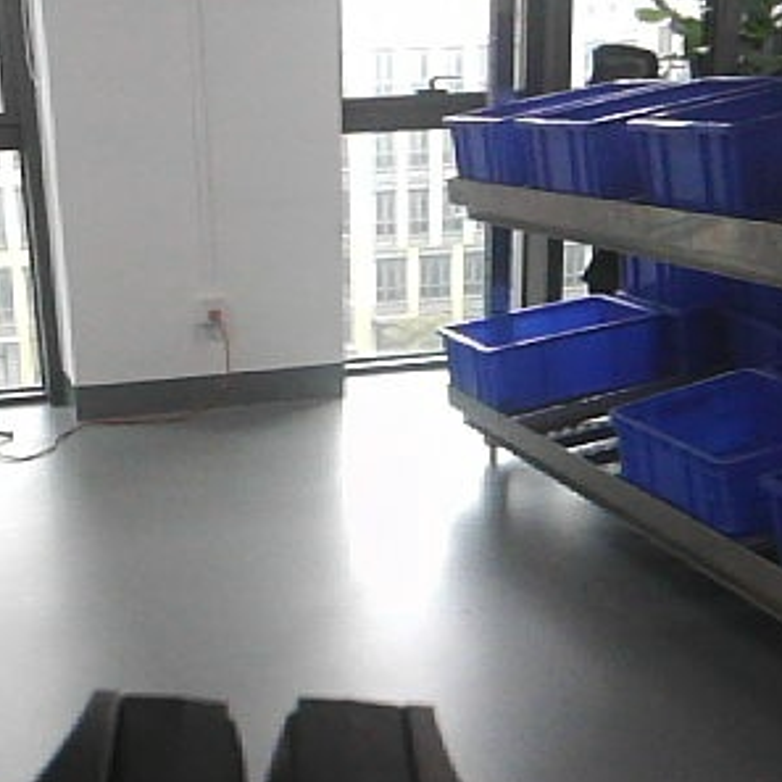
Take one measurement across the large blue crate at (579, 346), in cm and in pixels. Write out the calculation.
Actual span ≈ 49.1 cm
Edge pixels: (450, 377), (666, 326)
Apparent span = √((666 - 450)² + (377 - 326)²) = 222 px
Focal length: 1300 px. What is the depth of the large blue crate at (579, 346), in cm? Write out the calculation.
Depth = focal length · actual span / apparent span = 1300 · 49.1 / 222 = 287.5 cm
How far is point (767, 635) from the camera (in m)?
2.260
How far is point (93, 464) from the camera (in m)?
3.354
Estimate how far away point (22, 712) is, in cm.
208.1
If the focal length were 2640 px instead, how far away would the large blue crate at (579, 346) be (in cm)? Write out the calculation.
Depth = focal length · actual span / apparent span = 2640 · 49.1 / 222 = 583.9 cm
